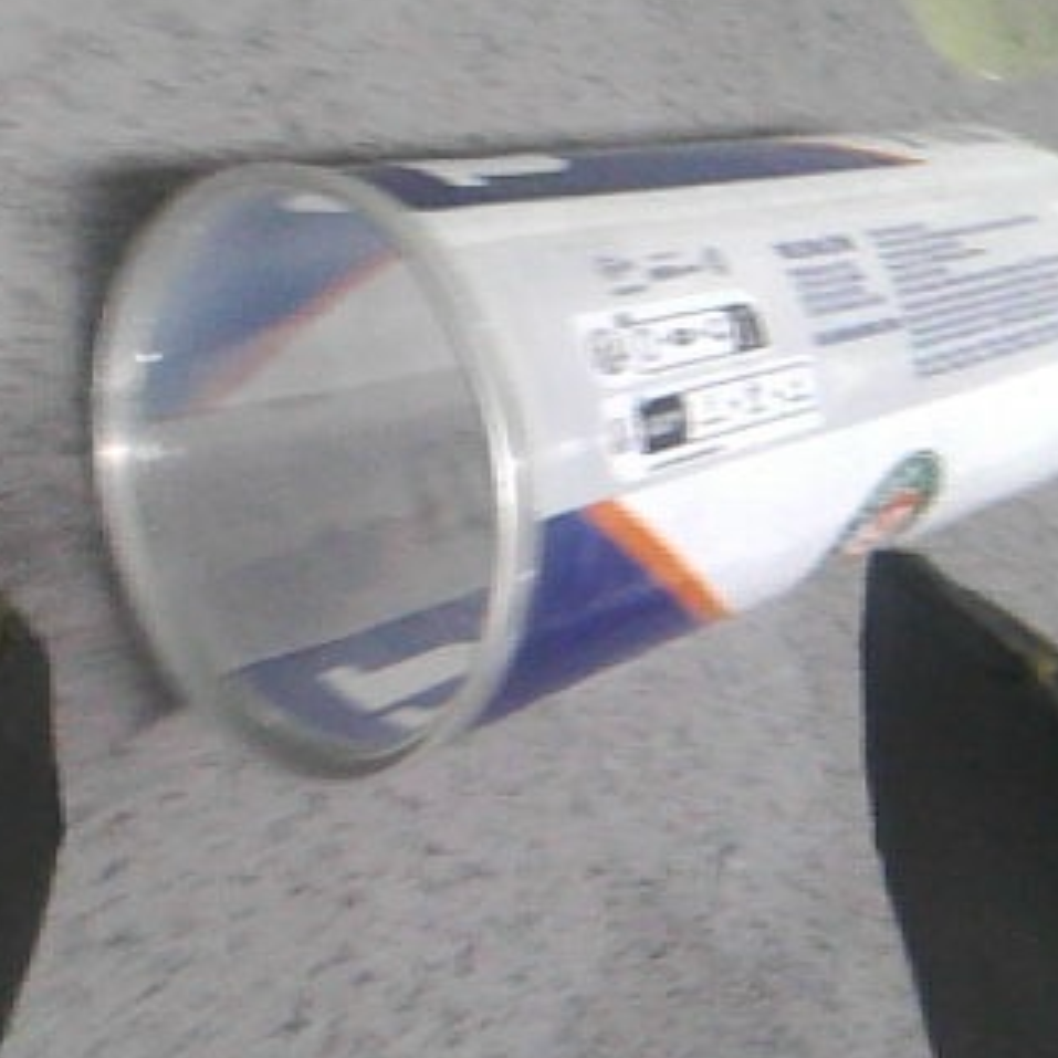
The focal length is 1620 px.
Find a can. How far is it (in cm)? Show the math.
Position in the image: (834, 349)
Edge pixels: (620, 151), (647, 647)
Span in pixels = √((647 - 620)² + (647 - 151)²) = 497 px
Real span ≈ 6.5 cm
Depth = focal length × real span / span in pixels = 1620 × 6.5 / 497 = 21.2 cm
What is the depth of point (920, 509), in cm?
24.3
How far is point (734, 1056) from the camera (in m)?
0.289
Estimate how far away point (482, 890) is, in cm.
25.5
